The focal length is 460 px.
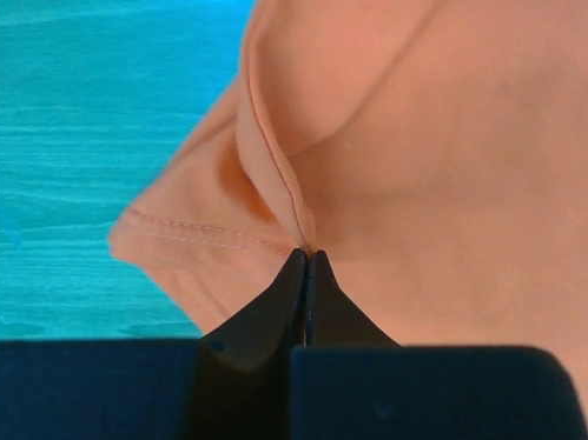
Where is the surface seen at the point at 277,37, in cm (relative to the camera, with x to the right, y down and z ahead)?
(-0.5, -5.9, 14.8)

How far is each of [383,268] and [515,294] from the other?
54 millimetres

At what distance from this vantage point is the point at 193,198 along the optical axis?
17.9 cm

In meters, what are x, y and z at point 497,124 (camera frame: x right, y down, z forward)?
(0.069, -0.032, 0.149)

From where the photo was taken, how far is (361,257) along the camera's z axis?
18.9 centimetres

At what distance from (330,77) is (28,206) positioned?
0.517ft

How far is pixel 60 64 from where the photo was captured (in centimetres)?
17.9

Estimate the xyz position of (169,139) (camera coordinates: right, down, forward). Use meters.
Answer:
(-0.049, -0.032, 0.185)

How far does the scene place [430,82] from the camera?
0.147m

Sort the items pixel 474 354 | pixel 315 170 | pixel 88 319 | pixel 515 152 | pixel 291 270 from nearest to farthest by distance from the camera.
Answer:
pixel 474 354 < pixel 291 270 < pixel 515 152 < pixel 315 170 < pixel 88 319

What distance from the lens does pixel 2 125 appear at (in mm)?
201

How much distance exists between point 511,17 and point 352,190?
0.258 ft

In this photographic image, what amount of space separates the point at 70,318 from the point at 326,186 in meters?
0.169

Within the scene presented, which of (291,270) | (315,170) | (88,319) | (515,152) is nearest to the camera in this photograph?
(291,270)

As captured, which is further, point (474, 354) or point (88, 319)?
point (88, 319)

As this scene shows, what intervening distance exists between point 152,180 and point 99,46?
0.055 m

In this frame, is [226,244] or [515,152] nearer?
[515,152]

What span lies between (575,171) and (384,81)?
7.3 cm

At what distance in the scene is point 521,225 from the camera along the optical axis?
0.543ft

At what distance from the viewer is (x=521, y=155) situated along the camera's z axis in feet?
0.501

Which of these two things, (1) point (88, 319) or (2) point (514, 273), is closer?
(2) point (514, 273)

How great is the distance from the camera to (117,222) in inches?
7.95

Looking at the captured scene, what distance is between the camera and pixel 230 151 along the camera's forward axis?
6.69 inches
